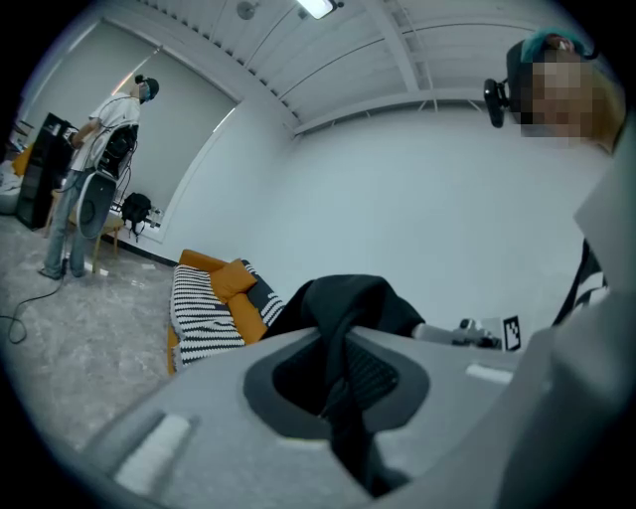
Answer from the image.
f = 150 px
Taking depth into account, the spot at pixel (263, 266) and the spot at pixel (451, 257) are 4.6 feet apart.
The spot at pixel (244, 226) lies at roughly 6.4 feet from the camera.
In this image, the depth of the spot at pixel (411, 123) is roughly 3.1 feet.
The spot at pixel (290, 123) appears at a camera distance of 6.2 feet.
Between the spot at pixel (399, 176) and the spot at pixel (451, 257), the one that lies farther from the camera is the spot at pixel (399, 176).
